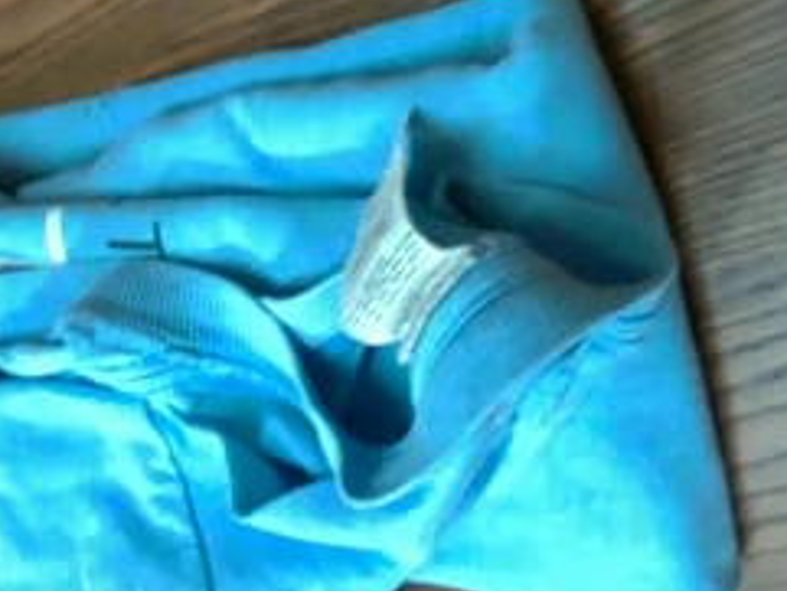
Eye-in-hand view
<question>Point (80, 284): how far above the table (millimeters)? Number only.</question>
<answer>48</answer>
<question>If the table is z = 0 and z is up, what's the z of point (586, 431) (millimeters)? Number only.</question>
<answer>30</answer>
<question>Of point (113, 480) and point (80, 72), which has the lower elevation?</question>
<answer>point (80, 72)</answer>
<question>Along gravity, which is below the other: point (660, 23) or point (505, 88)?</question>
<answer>point (660, 23)</answer>
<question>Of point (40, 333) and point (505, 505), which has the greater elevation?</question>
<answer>point (40, 333)</answer>
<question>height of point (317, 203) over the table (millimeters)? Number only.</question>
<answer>28</answer>
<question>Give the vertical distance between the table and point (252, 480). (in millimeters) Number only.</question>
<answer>61</answer>
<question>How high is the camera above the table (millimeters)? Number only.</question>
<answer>200</answer>
